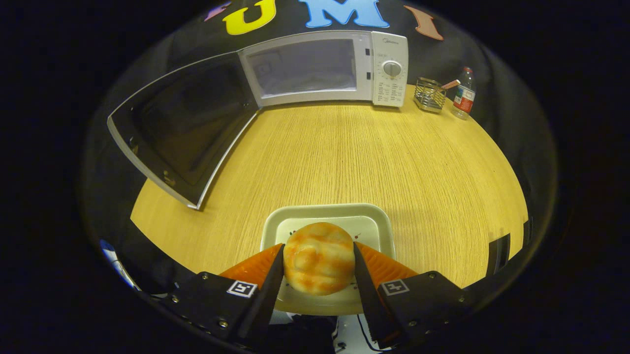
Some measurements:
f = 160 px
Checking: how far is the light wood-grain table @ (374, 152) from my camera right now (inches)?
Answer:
10.2 inches
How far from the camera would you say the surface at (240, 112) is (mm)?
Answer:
311 millimetres
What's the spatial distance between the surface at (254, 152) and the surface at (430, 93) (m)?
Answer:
0.480 metres
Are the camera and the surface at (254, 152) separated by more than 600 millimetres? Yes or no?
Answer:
No
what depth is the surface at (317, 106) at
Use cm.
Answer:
36.7 centimetres
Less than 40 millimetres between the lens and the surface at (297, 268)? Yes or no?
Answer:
No
